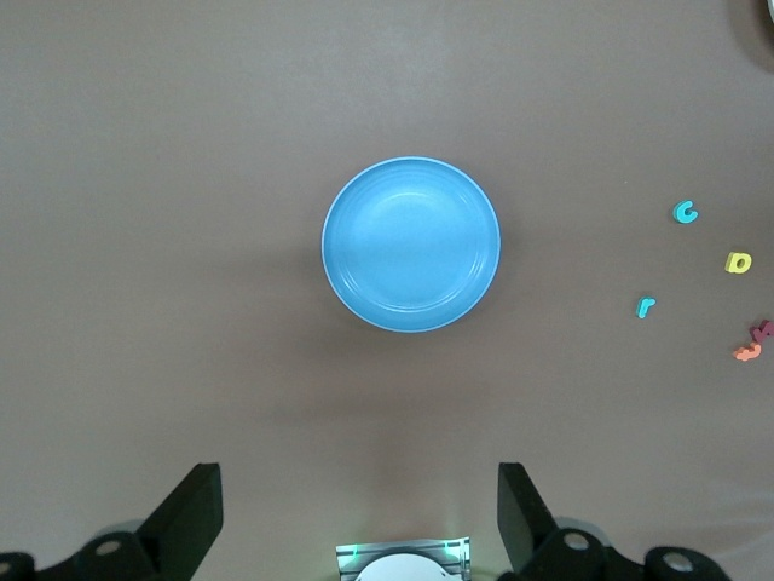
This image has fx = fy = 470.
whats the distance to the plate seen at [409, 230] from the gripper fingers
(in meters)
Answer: 0.395 meters
